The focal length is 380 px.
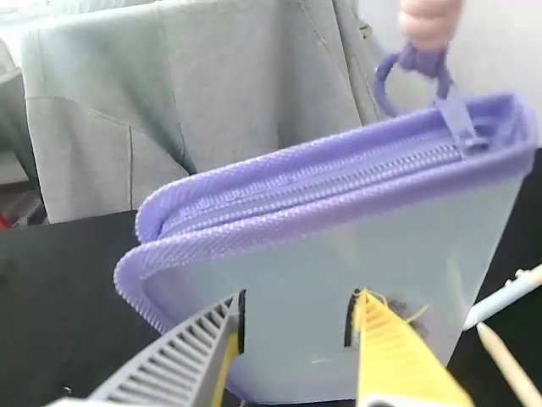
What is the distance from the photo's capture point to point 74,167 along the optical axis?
2.011ft

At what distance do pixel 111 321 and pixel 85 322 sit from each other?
0.098ft

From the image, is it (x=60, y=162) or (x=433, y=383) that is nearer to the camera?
(x=433, y=383)

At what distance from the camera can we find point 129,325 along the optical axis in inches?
14.58

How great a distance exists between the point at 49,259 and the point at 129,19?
1.096 feet

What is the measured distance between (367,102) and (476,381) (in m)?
0.447

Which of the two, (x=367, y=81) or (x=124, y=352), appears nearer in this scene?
(x=124, y=352)

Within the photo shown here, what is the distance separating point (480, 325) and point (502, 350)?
26 mm

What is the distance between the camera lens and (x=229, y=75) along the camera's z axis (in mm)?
566

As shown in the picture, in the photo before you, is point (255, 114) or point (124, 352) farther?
point (255, 114)

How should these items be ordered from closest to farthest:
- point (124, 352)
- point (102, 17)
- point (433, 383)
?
point (433, 383) → point (124, 352) → point (102, 17)

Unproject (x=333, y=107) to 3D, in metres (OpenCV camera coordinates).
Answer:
(0.120, -0.155, 0.646)

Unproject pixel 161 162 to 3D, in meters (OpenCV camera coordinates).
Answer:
(-0.163, -0.061, 0.627)

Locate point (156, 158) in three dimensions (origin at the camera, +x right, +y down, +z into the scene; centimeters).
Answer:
(-17.0, -6.8, 62.4)

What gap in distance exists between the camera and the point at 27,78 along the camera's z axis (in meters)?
0.560

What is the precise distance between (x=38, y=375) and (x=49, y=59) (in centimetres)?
42.4

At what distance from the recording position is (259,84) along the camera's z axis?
0.573 m

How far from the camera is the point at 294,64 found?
577 mm

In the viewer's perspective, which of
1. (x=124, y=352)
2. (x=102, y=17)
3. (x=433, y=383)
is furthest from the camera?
(x=102, y=17)

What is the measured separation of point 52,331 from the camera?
15.03 inches

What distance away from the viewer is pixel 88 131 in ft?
1.948

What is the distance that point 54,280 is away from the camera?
0.449m

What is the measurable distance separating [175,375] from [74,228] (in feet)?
1.649
